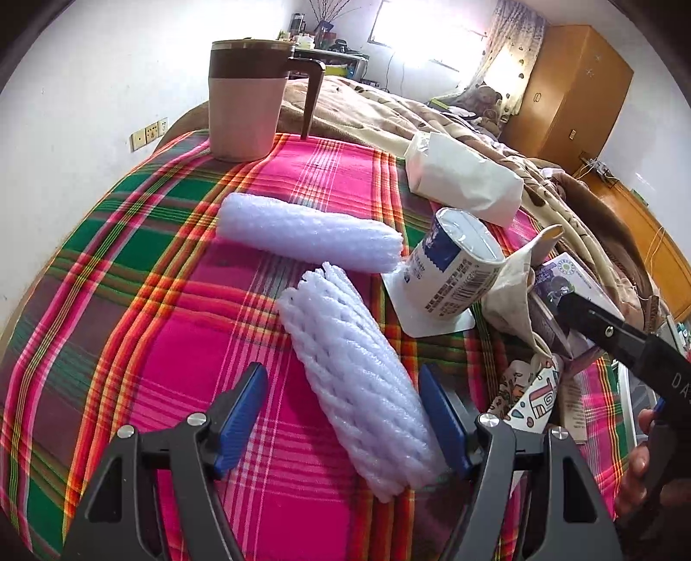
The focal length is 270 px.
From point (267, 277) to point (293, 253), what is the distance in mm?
21

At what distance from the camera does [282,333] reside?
0.441 feet

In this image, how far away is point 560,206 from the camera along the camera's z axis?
1.882ft

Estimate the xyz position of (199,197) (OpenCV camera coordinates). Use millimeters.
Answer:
(-116, -82, 183)

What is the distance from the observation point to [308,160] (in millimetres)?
258

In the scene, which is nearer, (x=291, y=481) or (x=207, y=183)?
(x=291, y=481)

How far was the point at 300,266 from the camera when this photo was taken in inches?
6.45

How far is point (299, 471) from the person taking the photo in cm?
9.6

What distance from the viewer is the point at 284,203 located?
149 millimetres

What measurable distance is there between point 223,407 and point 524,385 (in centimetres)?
14.2

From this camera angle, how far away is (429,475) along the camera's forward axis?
0.265 feet

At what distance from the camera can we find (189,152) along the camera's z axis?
0.23m

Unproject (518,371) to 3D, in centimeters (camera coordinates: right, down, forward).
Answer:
(10.0, 4.1, 12.2)

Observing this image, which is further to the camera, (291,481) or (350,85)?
(350,85)

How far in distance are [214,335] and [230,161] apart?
0.20 meters

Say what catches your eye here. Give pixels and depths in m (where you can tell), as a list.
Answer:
- plaid cloth [129, 268]: 0.130 m
- ribbed white foam net sleeve [358, 380]

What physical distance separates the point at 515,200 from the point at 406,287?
20.7 cm

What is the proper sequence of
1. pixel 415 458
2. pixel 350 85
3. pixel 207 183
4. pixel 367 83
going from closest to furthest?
pixel 415 458, pixel 207 183, pixel 350 85, pixel 367 83
